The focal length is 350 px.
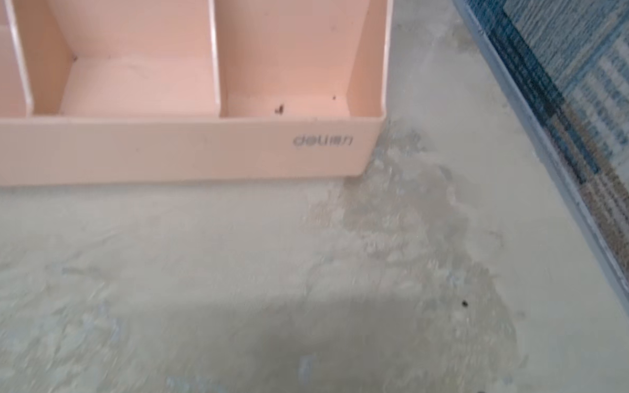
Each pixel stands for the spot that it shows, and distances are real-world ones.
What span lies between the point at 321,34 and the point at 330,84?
1.33 inches

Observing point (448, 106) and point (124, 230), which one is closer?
point (124, 230)

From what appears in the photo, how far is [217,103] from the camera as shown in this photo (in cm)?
17.1

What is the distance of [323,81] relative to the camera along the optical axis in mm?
233

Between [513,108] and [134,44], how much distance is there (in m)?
0.272

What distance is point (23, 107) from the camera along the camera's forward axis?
17.9 centimetres

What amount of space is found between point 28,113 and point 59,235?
56mm

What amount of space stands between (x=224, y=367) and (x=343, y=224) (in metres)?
0.094

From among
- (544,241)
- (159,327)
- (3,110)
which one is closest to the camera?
(159,327)

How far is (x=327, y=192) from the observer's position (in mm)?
212

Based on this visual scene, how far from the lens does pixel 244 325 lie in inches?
6.42

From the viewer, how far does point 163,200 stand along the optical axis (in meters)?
0.194

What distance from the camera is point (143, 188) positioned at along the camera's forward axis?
197mm

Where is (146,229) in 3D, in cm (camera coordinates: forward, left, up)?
(18.4, 8.9, -1.7)

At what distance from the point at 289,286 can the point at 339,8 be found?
0.458 feet

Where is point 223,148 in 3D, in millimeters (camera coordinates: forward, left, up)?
(181, 46, 22)

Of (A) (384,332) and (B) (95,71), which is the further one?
(B) (95,71)

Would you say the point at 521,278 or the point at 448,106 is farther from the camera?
the point at 448,106

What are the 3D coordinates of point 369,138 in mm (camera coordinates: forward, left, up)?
(189, -29, 27)

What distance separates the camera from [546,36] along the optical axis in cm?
33.9

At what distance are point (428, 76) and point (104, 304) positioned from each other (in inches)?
10.32

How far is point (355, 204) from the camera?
210 millimetres

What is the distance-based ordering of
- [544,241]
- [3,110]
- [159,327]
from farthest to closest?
[544,241] > [3,110] > [159,327]
